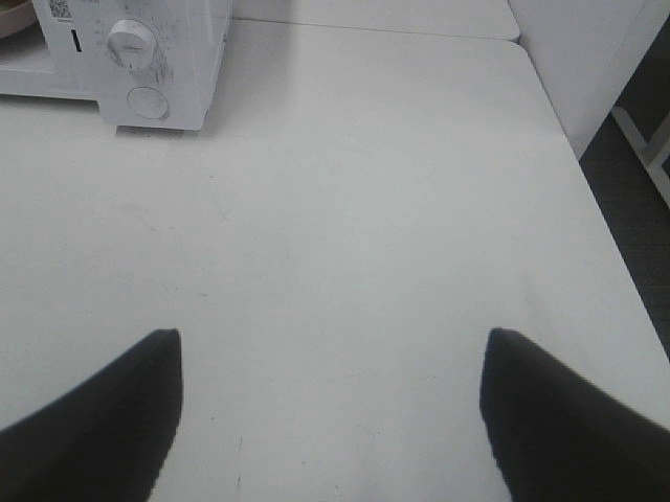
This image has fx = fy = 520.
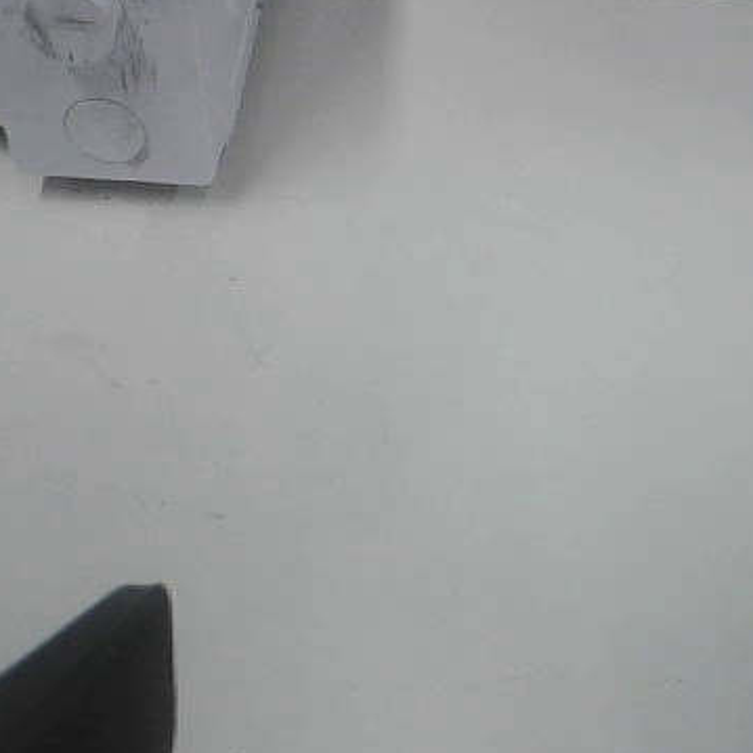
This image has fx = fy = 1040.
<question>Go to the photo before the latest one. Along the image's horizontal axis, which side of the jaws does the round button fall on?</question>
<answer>Left</answer>
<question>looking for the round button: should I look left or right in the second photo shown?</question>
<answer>Left</answer>
